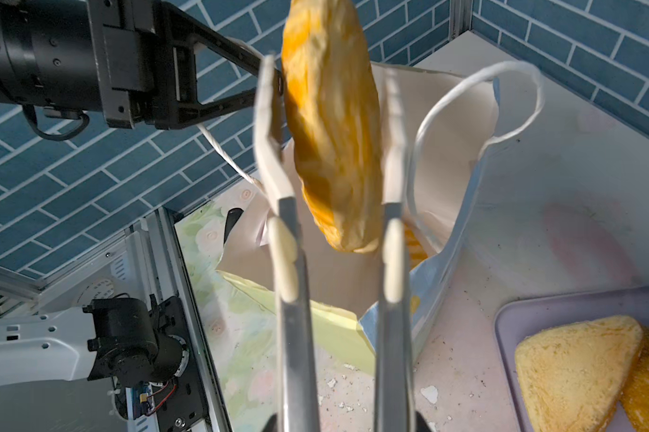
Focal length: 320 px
### Seen in this image, does the triangular slice lie left or right of the gripper?
right

### Would shifting the tray @ (524, 318) to the right be the way to align it with the stationary gripper? (Y/N)
N

